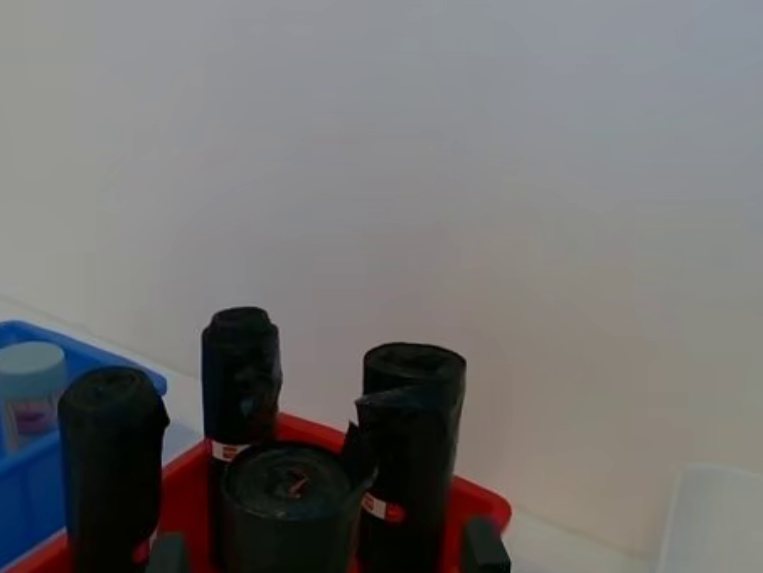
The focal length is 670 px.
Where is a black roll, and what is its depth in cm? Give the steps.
Pixel: (112, 412)
Edges: (65, 492), (161, 486)
Span in the image = √((161 - 65)² + (492 - 486)²) = 96 px
Actual span ≈ 3.8 cm
Distance = focal length · actual span / span in the image = 670 · 3.8 / 96 = 26.5 cm
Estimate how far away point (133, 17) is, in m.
0.524
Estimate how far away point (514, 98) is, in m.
0.387
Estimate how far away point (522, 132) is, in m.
0.390
